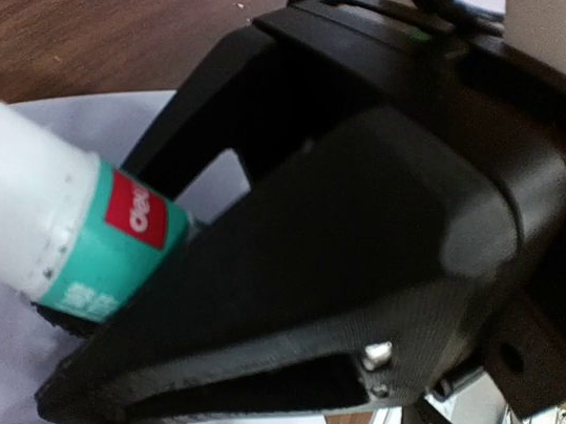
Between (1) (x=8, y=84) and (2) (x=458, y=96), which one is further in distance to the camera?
(1) (x=8, y=84)

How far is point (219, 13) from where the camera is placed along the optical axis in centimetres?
13.8

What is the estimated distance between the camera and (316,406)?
0.06 metres

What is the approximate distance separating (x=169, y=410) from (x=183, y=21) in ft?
0.43

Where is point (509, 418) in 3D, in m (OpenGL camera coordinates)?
(0.369, -0.330, -0.424)

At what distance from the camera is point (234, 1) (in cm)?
14.6

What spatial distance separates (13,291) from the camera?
0.07 m

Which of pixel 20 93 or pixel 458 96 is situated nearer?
pixel 458 96

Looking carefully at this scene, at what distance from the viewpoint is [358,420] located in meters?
0.16

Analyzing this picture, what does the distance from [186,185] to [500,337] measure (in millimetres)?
59

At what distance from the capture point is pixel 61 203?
36 mm

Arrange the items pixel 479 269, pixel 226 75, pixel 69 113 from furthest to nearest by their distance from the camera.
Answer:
1. pixel 69 113
2. pixel 226 75
3. pixel 479 269

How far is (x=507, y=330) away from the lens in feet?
0.14

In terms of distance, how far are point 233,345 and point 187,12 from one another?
0.14 metres

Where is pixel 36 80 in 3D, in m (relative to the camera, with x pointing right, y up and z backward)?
(-0.071, 0.039, -0.080)

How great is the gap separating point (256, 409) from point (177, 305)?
36 mm

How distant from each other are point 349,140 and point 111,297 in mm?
36

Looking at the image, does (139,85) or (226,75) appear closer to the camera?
(226,75)

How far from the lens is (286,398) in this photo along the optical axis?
6.2cm

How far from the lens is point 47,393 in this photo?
49 millimetres

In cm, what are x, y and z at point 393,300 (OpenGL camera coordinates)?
(0.9, -0.7, -2.8)

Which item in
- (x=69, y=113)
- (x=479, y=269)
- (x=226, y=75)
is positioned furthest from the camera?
(x=69, y=113)

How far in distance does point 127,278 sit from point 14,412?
2.55 inches
